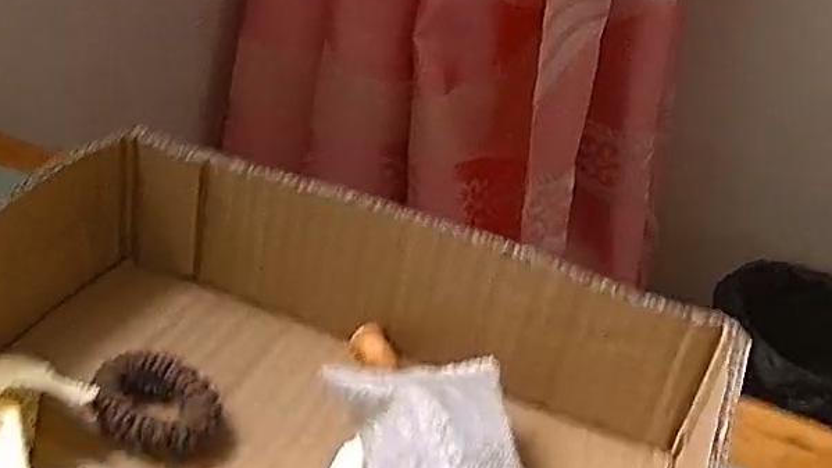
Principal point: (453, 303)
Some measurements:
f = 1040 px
where is the brown scrunchie relative to the camera? answer as x, y, z in mm, using x right, y up, z backward.
Answer:
(-82, -39, -346)
